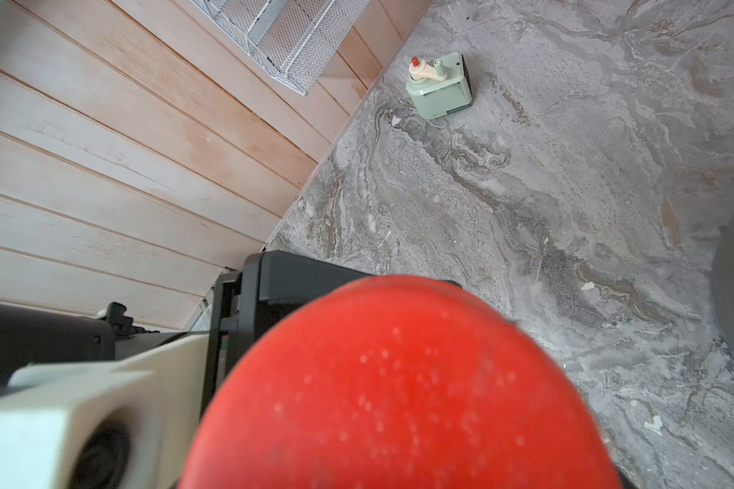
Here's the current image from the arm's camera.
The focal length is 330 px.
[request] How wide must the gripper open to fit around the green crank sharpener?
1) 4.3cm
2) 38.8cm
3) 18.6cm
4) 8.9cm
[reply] 4
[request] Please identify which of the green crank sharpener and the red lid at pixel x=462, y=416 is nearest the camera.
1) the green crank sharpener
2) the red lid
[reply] 2
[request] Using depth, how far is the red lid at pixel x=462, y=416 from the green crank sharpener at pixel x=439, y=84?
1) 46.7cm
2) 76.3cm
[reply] 1
